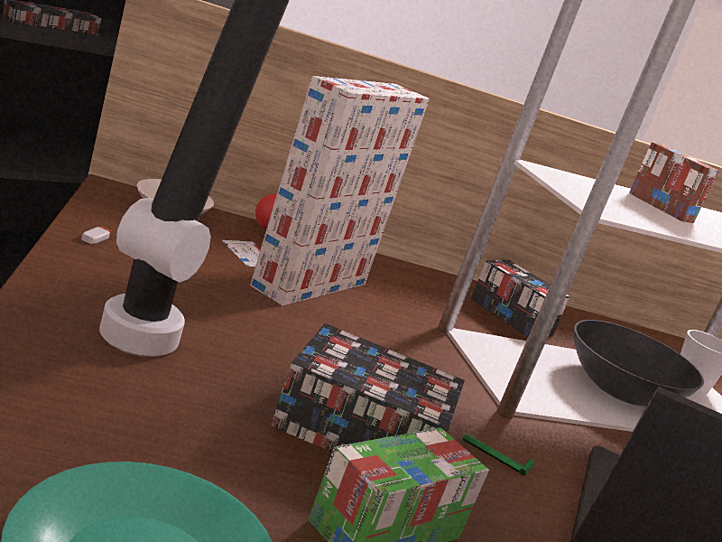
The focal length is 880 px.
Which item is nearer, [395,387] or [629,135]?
[395,387]

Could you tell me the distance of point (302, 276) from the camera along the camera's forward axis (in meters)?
1.15

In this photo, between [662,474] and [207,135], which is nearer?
[662,474]

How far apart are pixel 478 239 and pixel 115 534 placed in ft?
2.21

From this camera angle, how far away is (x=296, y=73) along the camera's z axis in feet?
4.59

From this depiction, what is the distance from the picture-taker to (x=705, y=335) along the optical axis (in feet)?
4.37

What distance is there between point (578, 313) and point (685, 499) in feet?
2.52

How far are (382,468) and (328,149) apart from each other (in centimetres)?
47.4

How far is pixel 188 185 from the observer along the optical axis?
2.882 ft

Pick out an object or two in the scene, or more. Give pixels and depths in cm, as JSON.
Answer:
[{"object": "box", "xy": [337, 188], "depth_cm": 112.1}, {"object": "card", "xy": [245, 251], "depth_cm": 127.7}, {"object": "plug", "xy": [97, 235], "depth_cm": 113.7}]

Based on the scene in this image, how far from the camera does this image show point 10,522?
60.8 centimetres

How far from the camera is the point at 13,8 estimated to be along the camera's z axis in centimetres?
169.7

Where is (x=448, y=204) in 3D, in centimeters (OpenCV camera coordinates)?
(14.9, -11.4, 150.3)

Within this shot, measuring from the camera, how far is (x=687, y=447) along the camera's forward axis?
0.73 metres

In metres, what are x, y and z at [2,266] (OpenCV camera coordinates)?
(-0.813, -0.009, 1.984)

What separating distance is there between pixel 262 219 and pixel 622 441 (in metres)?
0.63

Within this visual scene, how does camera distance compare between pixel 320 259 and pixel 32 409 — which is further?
pixel 320 259

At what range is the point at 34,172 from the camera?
5.887 feet
